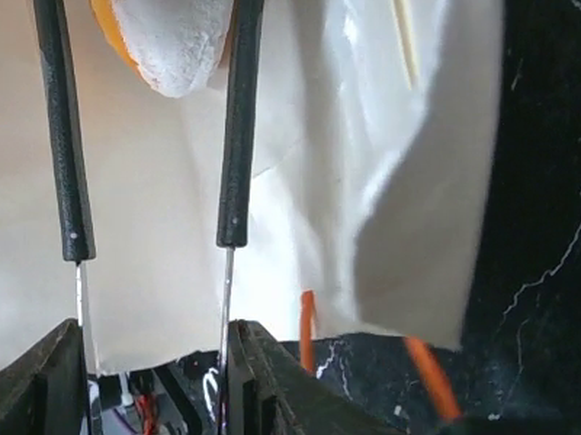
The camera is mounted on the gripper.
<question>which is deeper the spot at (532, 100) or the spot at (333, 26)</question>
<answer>spot at (333, 26)</answer>
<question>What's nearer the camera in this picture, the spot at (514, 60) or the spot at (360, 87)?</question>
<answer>spot at (514, 60)</answer>
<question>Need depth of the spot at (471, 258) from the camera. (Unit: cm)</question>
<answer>15.5</answer>
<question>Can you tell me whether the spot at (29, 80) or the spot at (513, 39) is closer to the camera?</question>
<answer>spot at (513, 39)</answer>
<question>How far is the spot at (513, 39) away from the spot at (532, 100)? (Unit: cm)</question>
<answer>1.3</answer>
